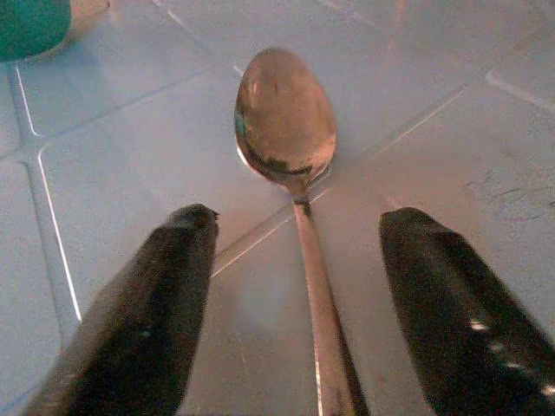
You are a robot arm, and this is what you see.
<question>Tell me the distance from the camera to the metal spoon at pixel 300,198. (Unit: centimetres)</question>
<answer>around 13.3 centimeters</answer>
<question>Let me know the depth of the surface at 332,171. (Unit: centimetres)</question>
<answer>around 14.7 centimeters</answer>
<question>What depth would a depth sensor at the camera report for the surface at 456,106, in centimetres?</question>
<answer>around 18.1 centimeters</answer>
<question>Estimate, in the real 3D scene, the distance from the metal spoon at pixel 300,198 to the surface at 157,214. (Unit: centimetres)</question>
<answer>around 5.5 centimeters</answer>
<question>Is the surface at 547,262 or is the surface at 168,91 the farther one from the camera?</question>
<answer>the surface at 168,91</answer>
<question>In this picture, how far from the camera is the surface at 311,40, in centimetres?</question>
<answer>around 24.0 centimeters</answer>
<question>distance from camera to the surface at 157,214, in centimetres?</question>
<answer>around 13.5 centimeters</answer>
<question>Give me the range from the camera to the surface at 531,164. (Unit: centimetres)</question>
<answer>around 14.8 centimeters</answer>
